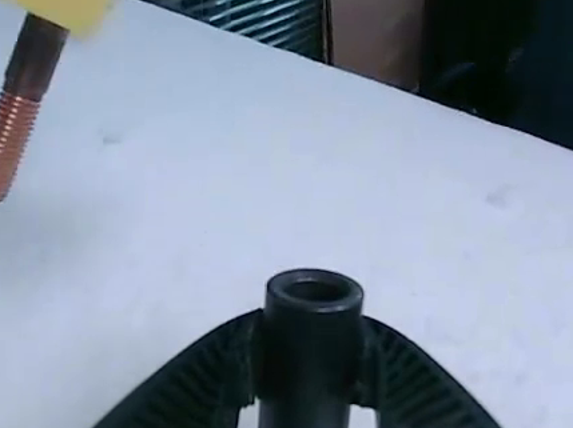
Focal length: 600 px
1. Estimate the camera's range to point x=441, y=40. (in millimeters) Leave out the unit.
1035
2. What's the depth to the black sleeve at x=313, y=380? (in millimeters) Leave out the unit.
116
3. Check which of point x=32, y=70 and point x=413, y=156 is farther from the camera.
point x=413, y=156
